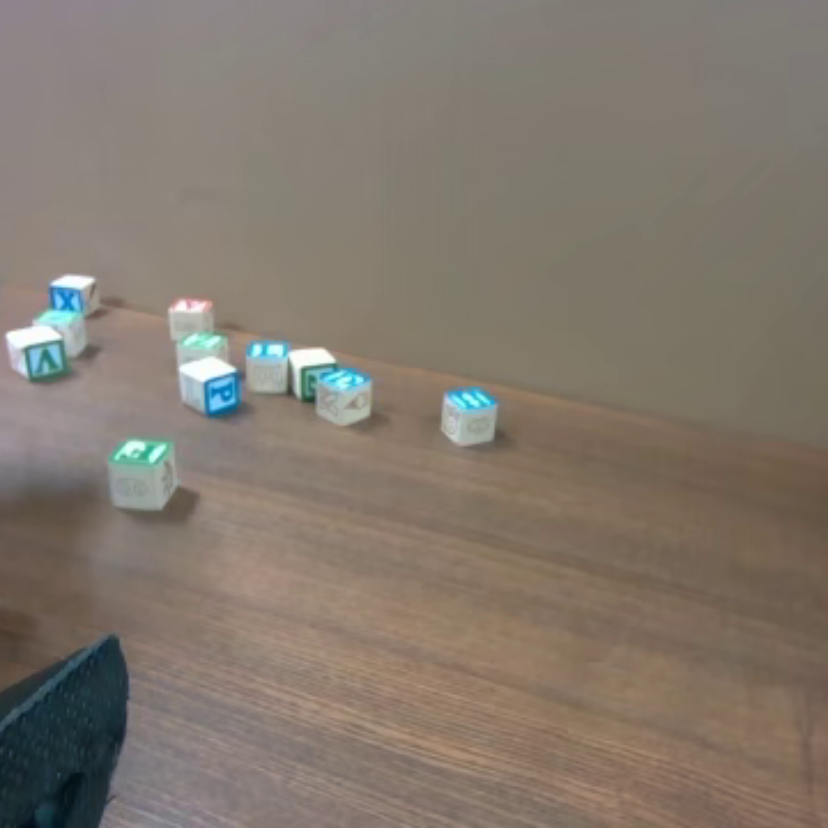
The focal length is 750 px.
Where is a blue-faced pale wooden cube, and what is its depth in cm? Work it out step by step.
Position in the image: (205, 378)
Endpoints: (180, 386), (238, 386)
Size in pixels = 238 − 180 = 58 px
Actual size ≈ 4.1 cm
Depth = focal length × actual size / size in pixels = 750 × 4.1 / 58 = 53.0 cm
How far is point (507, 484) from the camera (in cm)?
50.5
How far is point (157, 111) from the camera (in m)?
0.637
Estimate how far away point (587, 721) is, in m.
0.329
